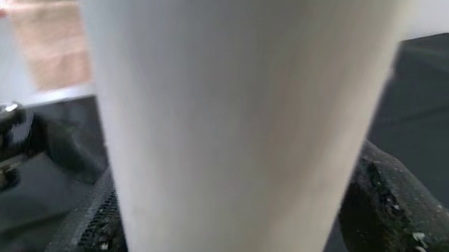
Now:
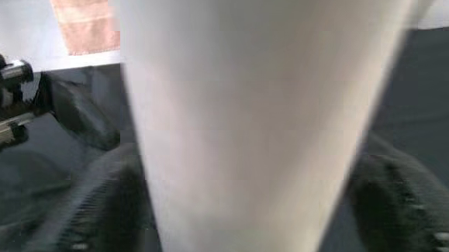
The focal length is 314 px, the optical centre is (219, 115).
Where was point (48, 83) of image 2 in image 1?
[42, 123]
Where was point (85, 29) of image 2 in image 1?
[54, 64]
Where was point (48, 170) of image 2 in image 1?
[37, 208]
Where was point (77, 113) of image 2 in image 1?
[77, 148]
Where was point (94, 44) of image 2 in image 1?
[64, 78]
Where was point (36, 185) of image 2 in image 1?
[27, 225]
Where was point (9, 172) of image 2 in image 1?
out of view
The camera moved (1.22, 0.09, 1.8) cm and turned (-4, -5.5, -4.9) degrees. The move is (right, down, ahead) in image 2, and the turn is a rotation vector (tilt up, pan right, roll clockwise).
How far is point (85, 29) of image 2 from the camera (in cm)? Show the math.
Same point in image 1: (54, 64)
Lens distortion: small
Without the rotation = (54, 64) rotated by (4, 5.5, 4.9) degrees = (94, 32)
Disparity in x = 94 - 85 = 9 px, too small to triangulate
Estimated depth ≈ 66.8 cm
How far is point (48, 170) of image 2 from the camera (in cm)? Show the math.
Same point in image 1: (37, 208)
Lens distortion: small
Without the rotation = (37, 208) rotated by (4, 5.5, 4.9) degrees = (72, 167)
Disparity in x = 72 - 48 = 24 px
Pixels from centre = 72 - 219 = -147 px
Depth = (focal length × move right - pixels from centre × move ahead) / disparity = (314 × 1.22 - (-147) × 1.8) / 24 = (383.08 - (-264.6)) / 24 = 647.68 / 24 = 27.0 cm
